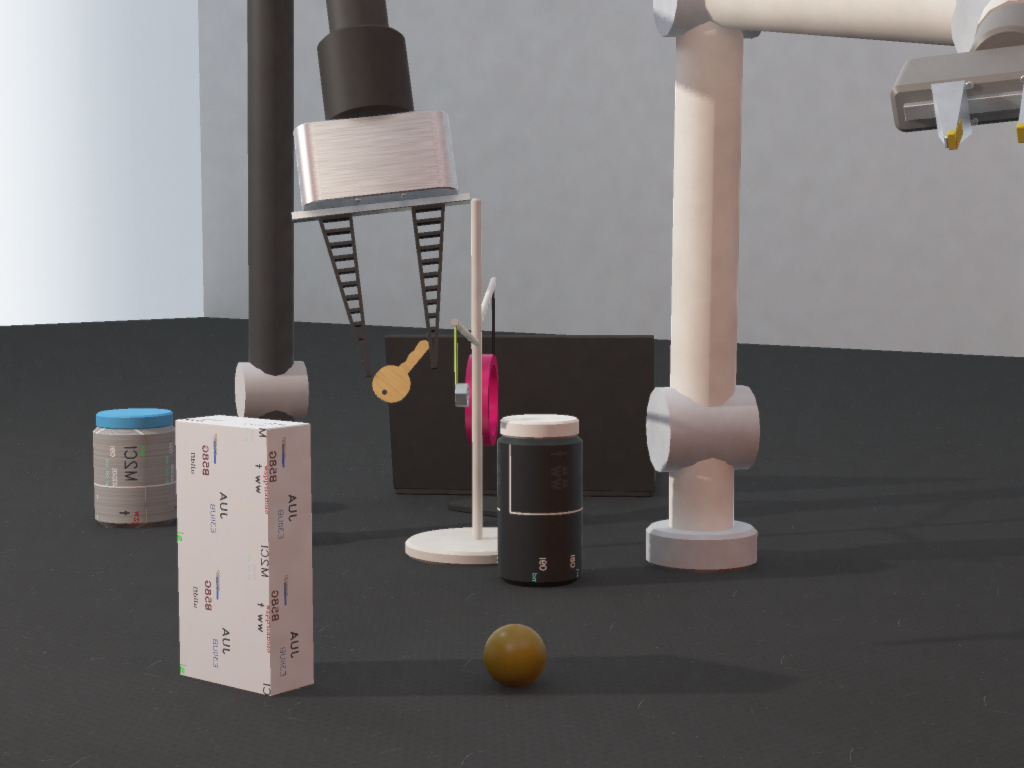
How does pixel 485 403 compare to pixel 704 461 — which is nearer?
pixel 704 461

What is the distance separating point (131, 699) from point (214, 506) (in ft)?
0.46

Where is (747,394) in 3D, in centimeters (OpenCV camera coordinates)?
(21.8, 1.0, 156.9)

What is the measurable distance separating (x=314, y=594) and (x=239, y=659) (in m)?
0.31

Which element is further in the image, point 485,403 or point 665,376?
point 665,376

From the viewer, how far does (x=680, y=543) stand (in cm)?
154.7

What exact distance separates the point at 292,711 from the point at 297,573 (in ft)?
0.32

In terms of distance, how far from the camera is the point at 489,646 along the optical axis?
114.5cm

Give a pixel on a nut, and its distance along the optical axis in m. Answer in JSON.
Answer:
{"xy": [462, 395], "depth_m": 1.472}

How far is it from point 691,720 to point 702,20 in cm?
69.2

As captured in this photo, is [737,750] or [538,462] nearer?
[737,750]

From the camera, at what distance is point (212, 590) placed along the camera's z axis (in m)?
1.16

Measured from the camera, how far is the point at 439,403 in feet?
6.51

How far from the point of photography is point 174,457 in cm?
182.3

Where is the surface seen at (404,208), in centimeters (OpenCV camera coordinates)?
(-8.0, -13.0, 125.7)

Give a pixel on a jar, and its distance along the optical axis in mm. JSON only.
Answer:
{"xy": [135, 468], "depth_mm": 1788}

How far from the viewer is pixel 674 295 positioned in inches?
61.39

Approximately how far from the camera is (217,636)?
116.1 cm

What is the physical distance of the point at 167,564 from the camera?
1.60 meters
